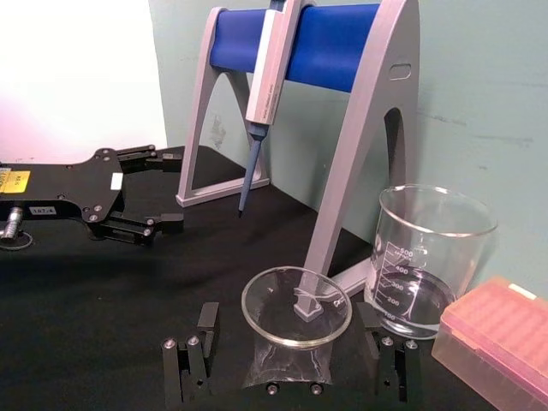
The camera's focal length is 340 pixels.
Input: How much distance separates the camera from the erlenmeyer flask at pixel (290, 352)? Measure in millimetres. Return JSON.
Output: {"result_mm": 132}
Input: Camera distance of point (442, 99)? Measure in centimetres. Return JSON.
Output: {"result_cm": 32.2}
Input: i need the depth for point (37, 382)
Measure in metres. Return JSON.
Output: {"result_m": 0.259}
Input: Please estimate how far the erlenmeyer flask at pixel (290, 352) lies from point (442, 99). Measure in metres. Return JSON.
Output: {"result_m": 0.294}
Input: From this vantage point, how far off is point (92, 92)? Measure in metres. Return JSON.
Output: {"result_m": 0.872}
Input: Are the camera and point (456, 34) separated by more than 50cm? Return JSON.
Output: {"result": false}
